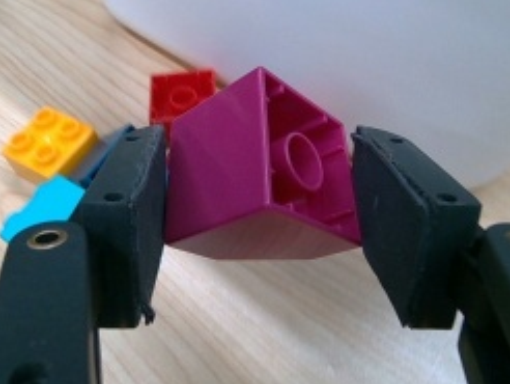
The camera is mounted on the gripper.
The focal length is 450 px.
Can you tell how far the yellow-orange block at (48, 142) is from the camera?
~206 mm

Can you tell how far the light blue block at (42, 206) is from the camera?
~171 mm

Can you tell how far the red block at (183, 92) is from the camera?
~218 mm

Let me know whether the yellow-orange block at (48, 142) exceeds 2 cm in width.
yes

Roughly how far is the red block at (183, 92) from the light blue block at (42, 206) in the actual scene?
~84 mm

